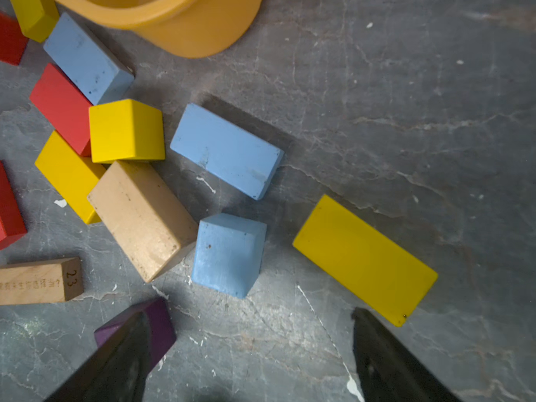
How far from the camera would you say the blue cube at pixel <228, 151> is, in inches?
5.6 inches.
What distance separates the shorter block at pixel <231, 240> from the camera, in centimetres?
12.7 centimetres.
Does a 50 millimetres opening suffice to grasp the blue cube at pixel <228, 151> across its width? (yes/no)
Yes.
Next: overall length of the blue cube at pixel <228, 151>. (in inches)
2.4 inches.
